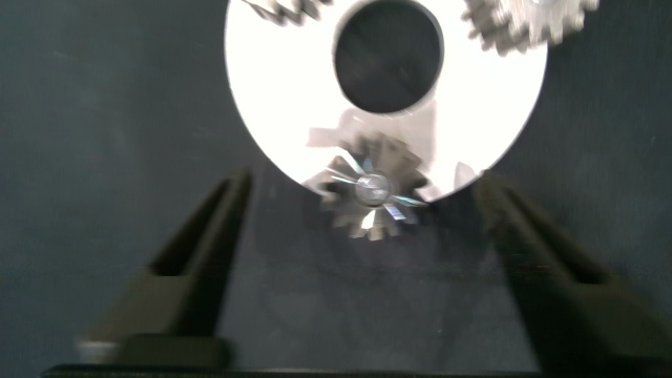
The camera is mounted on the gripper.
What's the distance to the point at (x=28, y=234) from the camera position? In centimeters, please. about 18.1 centimetres
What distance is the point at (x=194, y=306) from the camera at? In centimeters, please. about 7.5 centimetres
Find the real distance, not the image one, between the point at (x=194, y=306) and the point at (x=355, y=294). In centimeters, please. about 12.2 centimetres
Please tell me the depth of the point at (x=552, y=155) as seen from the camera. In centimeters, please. about 16.6 centimetres
